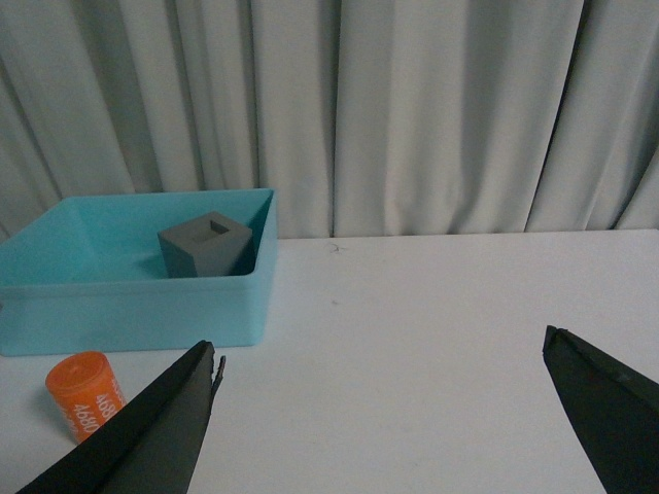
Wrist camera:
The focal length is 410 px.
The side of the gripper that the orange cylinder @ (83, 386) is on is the left.
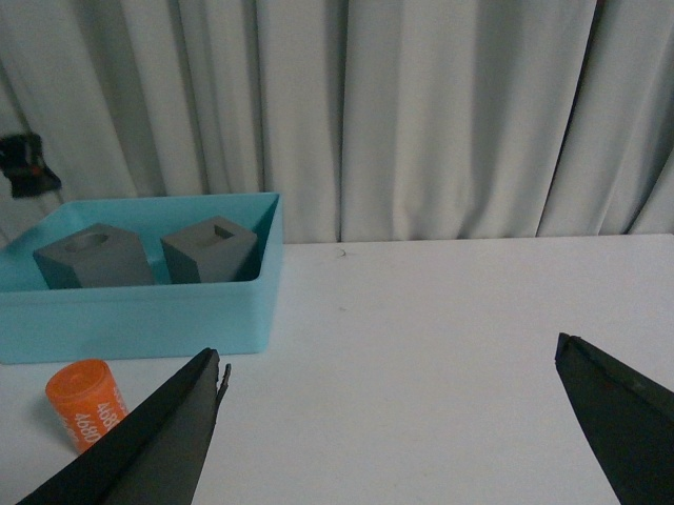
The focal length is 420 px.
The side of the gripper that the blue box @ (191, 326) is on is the left.
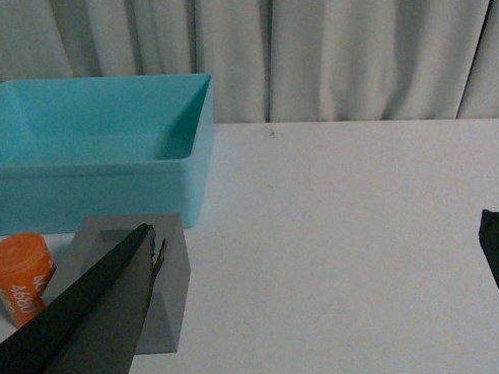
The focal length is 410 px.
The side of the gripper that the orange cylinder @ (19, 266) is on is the left.
